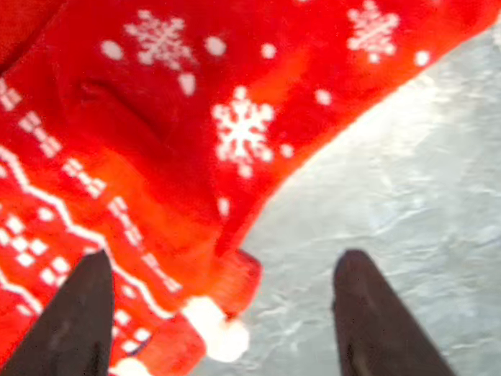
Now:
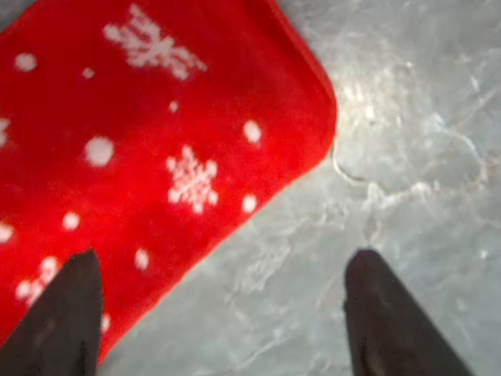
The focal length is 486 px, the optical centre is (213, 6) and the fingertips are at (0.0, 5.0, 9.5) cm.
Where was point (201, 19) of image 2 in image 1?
out of view
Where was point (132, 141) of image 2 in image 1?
out of view
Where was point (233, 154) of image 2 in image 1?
[413, 9]
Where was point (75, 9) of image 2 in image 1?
out of view
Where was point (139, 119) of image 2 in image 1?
out of view
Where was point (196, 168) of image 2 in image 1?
[378, 20]
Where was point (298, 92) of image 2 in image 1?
out of view
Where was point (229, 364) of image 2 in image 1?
[368, 229]
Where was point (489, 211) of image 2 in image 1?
out of view
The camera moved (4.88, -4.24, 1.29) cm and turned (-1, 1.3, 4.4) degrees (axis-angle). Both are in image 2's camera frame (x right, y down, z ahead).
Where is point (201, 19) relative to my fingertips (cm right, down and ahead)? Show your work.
Same point in image 1: out of view, so can't triangulate
Estimated depth ~ 11.5 cm
Right of the camera = (x - centre x) * depth / focal length = (201 - 213) * 11.5 / 486 = -0.3 cm
Down from the camera = (y - centre y) * depth / focal length = (19 - 6) * 11.5 / 486 = 0.3 cm
From the fingertips = (right, down, depth) - fingertips = (-0.3, 0.3, 11.5) - (0.0, 5.0, 9.5) = (-0.3, -4.7, 2.0) cm
Is that point where the fingertips would close? no
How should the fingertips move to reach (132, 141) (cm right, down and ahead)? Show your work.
Same point in image 1: out of view, so can't triangulate
Estimated depth ~ 11.5 cm
Right of the camera ~ -1.9 cm
Down from the camera ~ 3.0 cm
From the fingertips = (right, down, depth) - fingertips = (-1.9, 3.0, 11.5) - (0.0, 5.0, 9.5) = (-1.9, -2.0, 2.0) cm
Is that point where the fingertips would close? no
